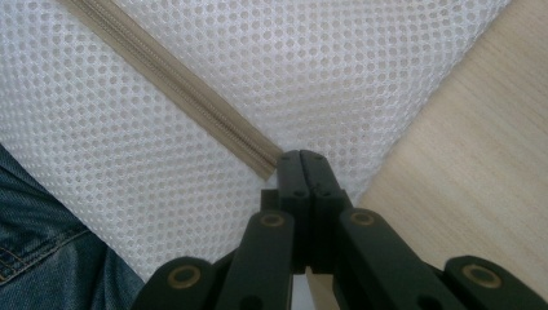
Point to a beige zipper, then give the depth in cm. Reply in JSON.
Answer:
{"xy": [168, 80], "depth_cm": 11.2}

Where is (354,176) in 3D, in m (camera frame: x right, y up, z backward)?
(0.032, -0.008, -0.109)

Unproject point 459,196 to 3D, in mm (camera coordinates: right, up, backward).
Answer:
(69, -16, -104)

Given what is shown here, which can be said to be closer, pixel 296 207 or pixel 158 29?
pixel 296 207

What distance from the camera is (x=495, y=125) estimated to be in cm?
10.2

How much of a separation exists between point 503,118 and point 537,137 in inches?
0.50

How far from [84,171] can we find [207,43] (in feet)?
0.219

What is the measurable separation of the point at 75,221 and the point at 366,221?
0.233 m

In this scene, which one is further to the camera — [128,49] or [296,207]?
[128,49]

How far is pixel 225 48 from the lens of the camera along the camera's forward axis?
11.2cm

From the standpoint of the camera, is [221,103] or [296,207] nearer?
[296,207]

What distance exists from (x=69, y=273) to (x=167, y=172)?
15.5cm

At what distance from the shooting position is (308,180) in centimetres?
7.7

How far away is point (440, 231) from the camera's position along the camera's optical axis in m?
0.105

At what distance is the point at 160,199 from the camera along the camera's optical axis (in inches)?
3.93

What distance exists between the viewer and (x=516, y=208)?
0.331ft

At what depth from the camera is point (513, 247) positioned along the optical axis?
0.331 feet

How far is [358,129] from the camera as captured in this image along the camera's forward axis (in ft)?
0.357
